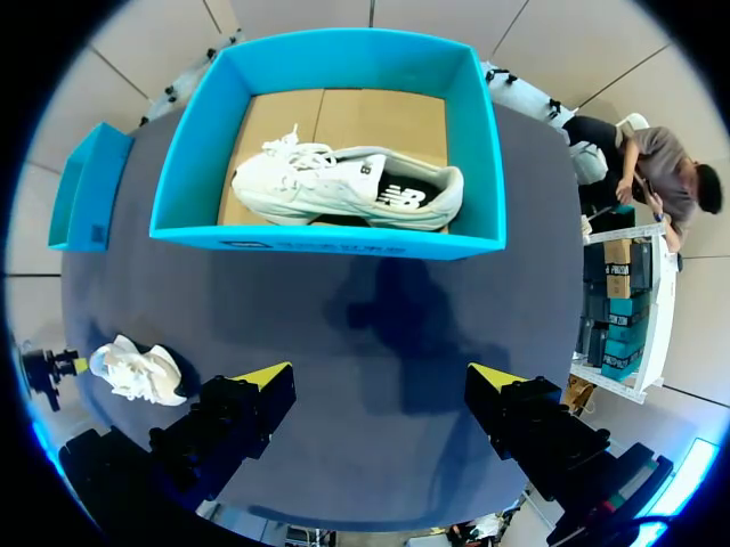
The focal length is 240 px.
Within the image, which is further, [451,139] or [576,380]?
[576,380]

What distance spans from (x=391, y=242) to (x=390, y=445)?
334 millimetres

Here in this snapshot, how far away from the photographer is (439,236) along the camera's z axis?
0.631ft

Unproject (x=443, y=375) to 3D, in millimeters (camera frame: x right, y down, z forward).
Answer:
(95, 146, 339)

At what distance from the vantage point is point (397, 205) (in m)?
0.28

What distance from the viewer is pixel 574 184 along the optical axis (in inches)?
14.20

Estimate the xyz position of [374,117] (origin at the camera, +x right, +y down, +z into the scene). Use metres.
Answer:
(-0.010, -0.259, 0.320)

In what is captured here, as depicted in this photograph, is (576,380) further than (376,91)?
Yes

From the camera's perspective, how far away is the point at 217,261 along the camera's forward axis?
0.31 m

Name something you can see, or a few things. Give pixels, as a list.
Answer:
- shoebox [332,239]

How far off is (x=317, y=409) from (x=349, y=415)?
0.05 m

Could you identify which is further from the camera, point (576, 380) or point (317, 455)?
point (576, 380)

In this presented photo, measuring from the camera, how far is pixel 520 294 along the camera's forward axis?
348mm

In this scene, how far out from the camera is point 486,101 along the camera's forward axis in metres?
0.20

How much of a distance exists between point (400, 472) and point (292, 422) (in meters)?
0.22

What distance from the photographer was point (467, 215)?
0.27 meters

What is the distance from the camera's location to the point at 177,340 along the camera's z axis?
0.30m

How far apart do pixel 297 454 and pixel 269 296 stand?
11.07 inches
